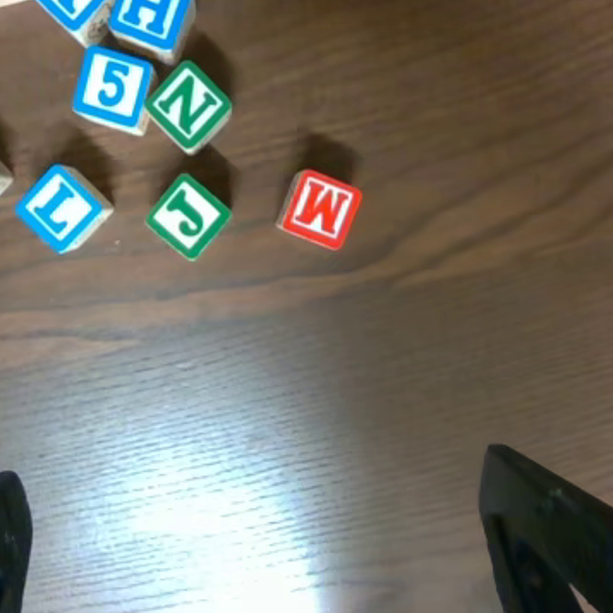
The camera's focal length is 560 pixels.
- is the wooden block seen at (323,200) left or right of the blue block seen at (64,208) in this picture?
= right
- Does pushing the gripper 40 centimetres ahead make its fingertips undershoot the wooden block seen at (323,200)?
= No
